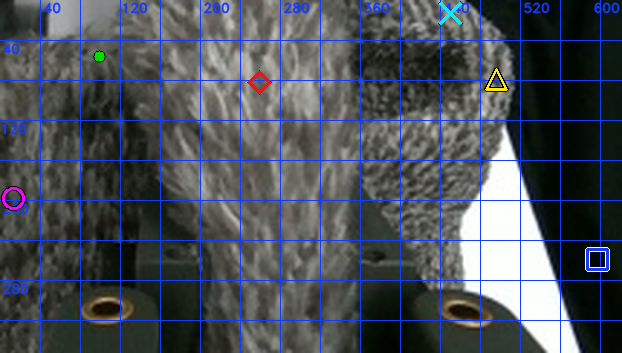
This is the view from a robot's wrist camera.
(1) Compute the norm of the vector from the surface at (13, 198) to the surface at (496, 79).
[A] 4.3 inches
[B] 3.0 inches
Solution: [B] 3.0 inches
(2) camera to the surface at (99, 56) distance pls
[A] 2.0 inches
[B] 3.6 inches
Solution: [B] 3.6 inches
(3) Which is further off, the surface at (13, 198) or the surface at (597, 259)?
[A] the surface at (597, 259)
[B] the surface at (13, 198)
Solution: [A] the surface at (597, 259)
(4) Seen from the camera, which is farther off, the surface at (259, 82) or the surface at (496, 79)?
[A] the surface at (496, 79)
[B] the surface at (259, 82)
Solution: [A] the surface at (496, 79)
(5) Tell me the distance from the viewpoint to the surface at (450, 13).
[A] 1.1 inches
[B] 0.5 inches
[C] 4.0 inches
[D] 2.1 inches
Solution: [C] 4.0 inches
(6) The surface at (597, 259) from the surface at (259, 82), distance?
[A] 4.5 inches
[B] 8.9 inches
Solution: [B] 8.9 inches
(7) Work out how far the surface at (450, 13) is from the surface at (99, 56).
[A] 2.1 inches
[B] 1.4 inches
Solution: [A] 2.1 inches
